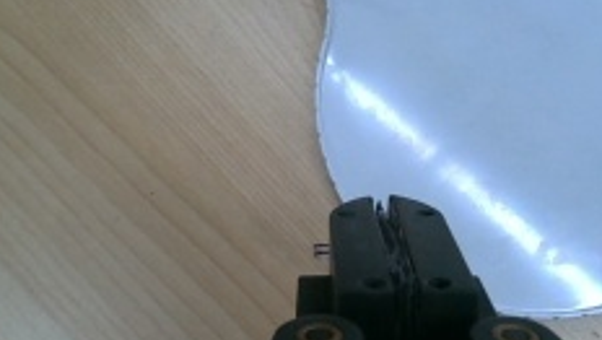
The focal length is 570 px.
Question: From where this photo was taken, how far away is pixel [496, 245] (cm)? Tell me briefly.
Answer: Pixel [496, 245] has a depth from the camera of 20.3 centimeters.

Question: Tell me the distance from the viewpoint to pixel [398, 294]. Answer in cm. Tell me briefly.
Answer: Pixel [398, 294] lies at roughly 8.2 centimeters from the camera.

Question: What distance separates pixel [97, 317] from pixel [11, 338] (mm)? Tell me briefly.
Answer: In the real scene, pixel [97, 317] and pixel [11, 338] are separated by 39 millimeters, point to point.

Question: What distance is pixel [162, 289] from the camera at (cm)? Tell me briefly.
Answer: The camera is separated from pixel [162, 289] by 23.3 centimeters.

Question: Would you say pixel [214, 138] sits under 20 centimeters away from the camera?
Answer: no

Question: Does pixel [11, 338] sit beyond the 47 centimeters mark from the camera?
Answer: no

